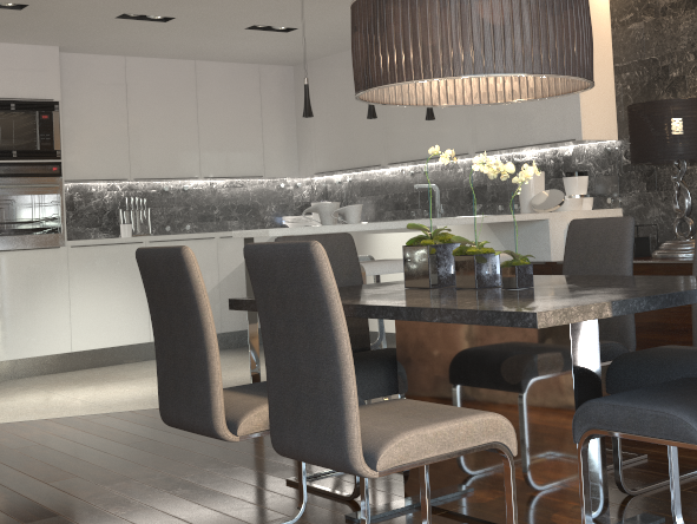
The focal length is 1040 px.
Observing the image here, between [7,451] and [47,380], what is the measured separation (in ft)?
8.70

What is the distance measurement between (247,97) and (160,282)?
6463mm

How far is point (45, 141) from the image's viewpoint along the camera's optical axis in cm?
832

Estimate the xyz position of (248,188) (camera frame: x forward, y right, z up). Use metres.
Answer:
(9.88, -0.92, 0.69)

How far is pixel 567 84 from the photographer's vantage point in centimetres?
335

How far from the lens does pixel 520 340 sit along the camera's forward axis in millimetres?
3211

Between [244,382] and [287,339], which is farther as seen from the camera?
[244,382]

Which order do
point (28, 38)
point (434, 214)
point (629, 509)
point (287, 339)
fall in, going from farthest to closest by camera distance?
1. point (434, 214)
2. point (28, 38)
3. point (629, 509)
4. point (287, 339)

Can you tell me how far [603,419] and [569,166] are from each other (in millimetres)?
4752

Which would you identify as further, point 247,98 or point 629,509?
point 247,98

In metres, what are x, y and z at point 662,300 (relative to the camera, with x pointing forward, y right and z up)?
(2.72, 0.84, -0.11)

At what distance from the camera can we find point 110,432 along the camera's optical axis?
5.71 m

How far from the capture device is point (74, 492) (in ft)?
14.5

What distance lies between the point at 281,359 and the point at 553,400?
2.92 ft

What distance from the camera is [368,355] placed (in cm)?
407

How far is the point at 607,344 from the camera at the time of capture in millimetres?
3949

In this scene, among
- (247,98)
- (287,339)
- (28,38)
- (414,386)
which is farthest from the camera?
(247,98)

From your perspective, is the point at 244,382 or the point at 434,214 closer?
the point at 244,382

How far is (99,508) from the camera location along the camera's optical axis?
4.15m

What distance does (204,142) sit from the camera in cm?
928

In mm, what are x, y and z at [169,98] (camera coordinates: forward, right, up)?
(9099, -1507, 1398)

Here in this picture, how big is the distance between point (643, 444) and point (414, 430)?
207cm

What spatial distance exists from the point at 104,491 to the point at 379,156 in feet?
15.7
